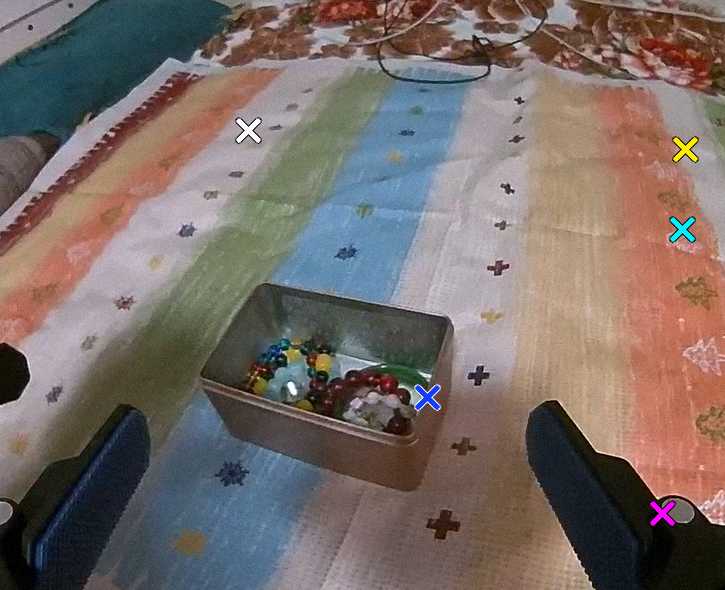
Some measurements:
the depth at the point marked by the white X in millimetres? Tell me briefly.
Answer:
Roughly 666 millimeters from the viewpoint.
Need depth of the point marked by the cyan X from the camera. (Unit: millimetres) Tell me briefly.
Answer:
421 millimeters, roughly.
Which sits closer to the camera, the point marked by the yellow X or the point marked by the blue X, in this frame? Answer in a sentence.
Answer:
The nearer one is the point marked by the blue X.
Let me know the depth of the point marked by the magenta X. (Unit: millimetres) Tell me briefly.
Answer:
69 millimeters from the camera.
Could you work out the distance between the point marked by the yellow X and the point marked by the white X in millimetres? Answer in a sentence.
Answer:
The distance is about 612 millimeters.
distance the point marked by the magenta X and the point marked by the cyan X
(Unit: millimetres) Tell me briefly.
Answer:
Straight line: 458 millimeters.
